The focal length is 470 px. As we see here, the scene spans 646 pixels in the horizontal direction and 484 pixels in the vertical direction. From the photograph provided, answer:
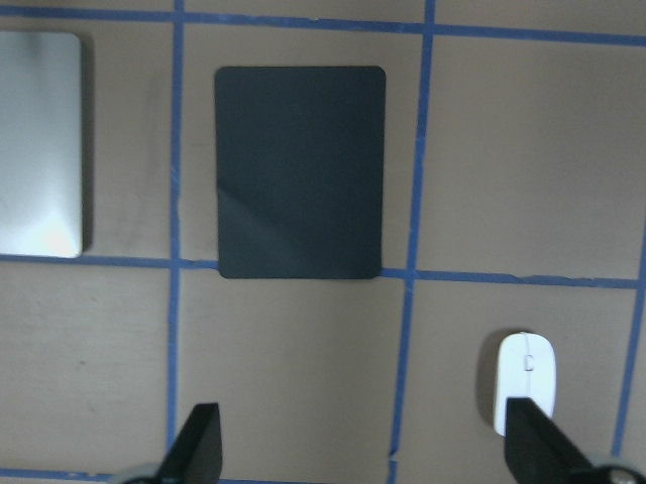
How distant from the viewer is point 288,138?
1.490 feet

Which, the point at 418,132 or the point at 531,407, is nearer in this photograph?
the point at 531,407

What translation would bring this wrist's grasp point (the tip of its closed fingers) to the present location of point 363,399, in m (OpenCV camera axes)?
(0.029, 0.108, 0.334)

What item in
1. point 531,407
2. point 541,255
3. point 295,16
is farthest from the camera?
point 541,255

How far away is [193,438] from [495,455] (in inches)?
18.61

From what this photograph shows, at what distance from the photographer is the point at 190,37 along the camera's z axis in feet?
1.46

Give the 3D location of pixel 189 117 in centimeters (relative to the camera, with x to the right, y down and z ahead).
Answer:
(-13.1, -12.0, 45.3)

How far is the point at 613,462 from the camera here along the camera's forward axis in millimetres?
505

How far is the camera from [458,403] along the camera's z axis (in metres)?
0.49

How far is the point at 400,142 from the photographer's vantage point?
1.502ft

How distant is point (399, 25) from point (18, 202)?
40.6 cm

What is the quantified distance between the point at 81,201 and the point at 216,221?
13.2 cm

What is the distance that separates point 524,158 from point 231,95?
291 millimetres

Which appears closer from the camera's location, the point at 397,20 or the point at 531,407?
the point at 531,407

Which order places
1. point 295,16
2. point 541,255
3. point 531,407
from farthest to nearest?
point 541,255
point 295,16
point 531,407

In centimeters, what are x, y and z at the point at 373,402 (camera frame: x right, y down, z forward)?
(5.1, 16.9, 49.4)

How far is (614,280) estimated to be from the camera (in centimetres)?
47.8

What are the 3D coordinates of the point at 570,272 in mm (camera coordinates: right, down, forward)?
(250, 31, 477)

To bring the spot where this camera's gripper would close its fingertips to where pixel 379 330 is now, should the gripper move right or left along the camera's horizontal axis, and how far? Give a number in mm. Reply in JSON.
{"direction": "right", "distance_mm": 44}

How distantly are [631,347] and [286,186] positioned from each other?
0.40 meters

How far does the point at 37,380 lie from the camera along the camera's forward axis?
0.49 m

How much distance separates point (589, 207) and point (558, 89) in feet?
0.40

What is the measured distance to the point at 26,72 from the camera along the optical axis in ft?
1.45

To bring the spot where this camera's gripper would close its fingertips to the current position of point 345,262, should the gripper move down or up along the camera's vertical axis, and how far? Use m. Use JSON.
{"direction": "up", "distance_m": 0.037}

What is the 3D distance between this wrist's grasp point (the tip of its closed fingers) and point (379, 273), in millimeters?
319

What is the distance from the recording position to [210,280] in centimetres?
47.5
